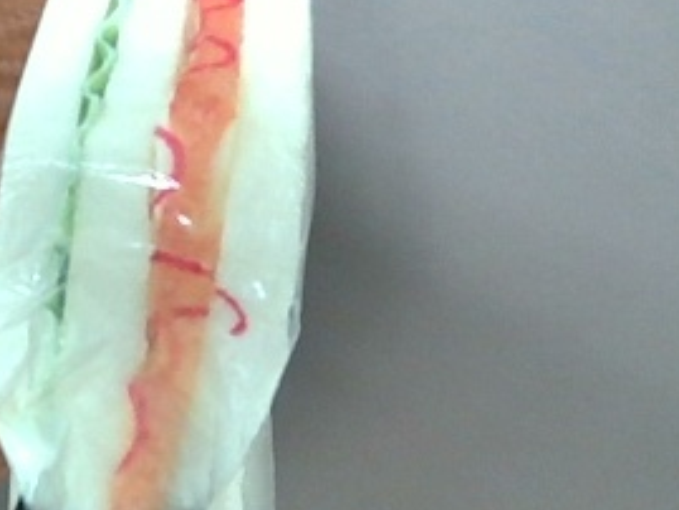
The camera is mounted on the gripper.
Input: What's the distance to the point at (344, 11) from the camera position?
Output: Approx. 35.7 centimeters
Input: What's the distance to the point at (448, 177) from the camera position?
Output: Approx. 37.2 centimeters
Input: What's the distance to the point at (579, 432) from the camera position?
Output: Approx. 39.7 centimeters
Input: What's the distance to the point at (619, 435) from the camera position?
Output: Approx. 39.7 centimeters
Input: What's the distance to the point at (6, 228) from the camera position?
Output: Approx. 14.9 centimeters
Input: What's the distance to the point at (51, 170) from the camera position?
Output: Approx. 15.2 centimeters
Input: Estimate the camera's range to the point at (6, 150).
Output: Approx. 15.4 centimeters
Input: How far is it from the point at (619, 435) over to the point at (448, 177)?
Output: Approx. 12.0 centimeters
